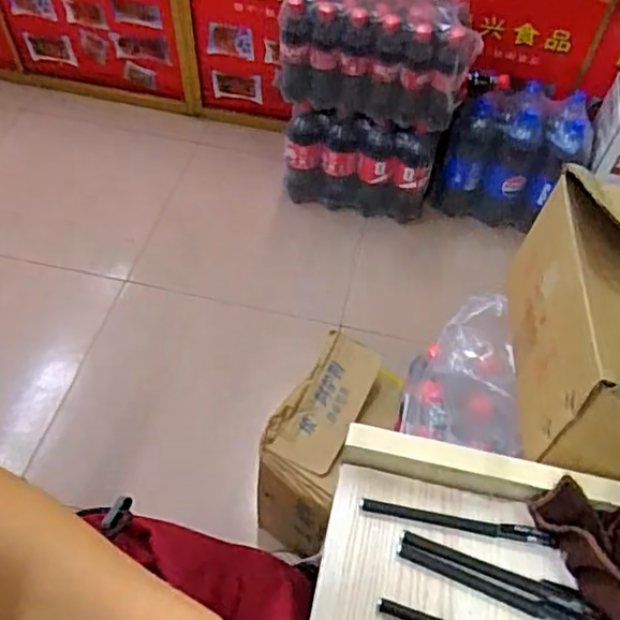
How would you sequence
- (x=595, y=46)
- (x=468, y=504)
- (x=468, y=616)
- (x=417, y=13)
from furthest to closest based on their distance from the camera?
(x=595, y=46)
(x=417, y=13)
(x=468, y=504)
(x=468, y=616)

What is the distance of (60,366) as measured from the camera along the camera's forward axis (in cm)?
124.4

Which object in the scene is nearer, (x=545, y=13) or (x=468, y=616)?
(x=468, y=616)

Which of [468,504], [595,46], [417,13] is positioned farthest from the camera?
[595,46]

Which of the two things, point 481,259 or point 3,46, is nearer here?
point 481,259

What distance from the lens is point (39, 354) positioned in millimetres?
1260

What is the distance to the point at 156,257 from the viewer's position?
1406mm

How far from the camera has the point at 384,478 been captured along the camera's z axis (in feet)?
1.502

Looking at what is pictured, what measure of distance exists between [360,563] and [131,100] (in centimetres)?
147.4

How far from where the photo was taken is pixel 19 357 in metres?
1.250

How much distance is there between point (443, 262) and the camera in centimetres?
136.7

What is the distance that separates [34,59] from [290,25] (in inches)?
30.52

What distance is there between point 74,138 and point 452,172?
0.934 meters

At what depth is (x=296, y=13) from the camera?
110.0 centimetres

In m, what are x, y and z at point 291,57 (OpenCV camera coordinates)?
(-0.035, -0.486, 1.168)

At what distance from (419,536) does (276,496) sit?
505 millimetres

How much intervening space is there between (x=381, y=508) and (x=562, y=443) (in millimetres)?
140

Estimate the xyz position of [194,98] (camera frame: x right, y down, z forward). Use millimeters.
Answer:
(-295, -548, 1590)

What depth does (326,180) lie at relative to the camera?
4.665 ft

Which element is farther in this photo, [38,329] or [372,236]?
[372,236]

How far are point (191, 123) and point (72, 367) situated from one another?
71.5 cm

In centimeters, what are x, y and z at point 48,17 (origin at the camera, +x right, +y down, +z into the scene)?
(-60.0, -67.6, 143.7)

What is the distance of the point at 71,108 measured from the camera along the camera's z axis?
159.3 cm
